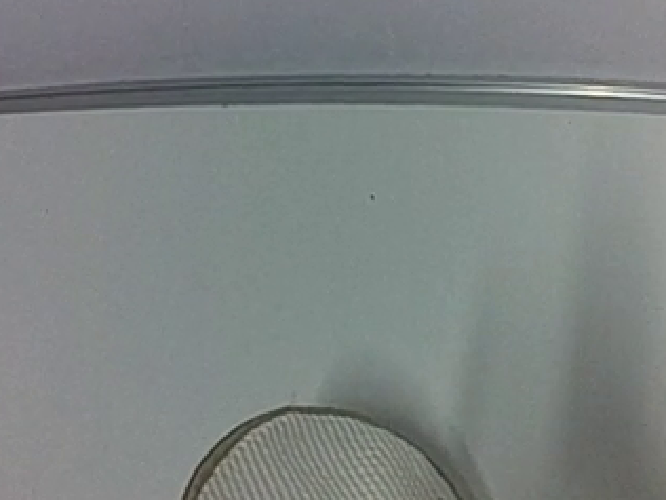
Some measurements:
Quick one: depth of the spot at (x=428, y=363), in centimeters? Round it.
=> 44 cm from the camera.
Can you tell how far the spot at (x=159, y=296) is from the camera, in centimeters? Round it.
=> Roughly 53 cm from the viewpoint.
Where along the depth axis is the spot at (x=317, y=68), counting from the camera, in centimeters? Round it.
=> 65 cm.
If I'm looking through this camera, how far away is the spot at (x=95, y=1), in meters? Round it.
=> 0.65 m.
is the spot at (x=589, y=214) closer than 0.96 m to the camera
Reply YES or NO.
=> YES
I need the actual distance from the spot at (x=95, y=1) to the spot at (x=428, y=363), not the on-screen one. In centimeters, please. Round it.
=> About 48 cm.
